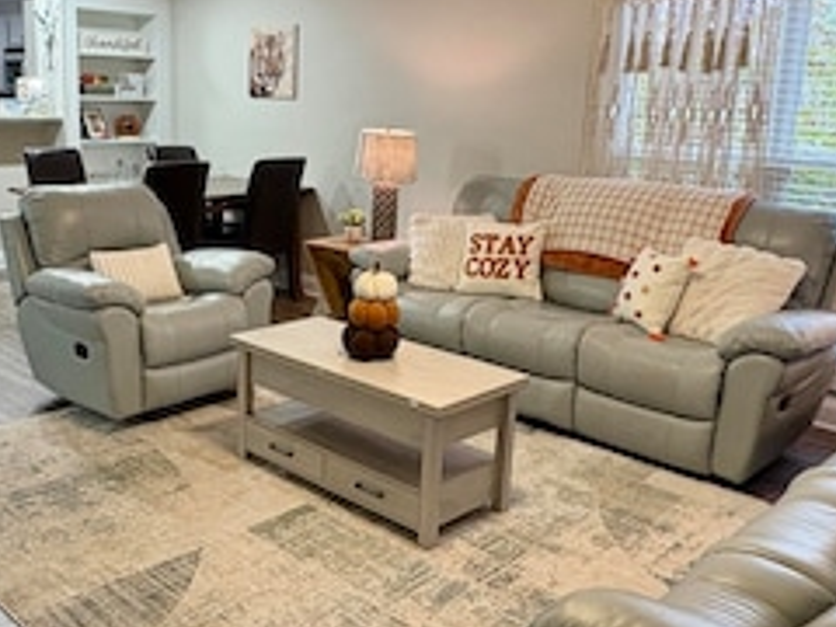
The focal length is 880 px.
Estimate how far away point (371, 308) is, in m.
2.990
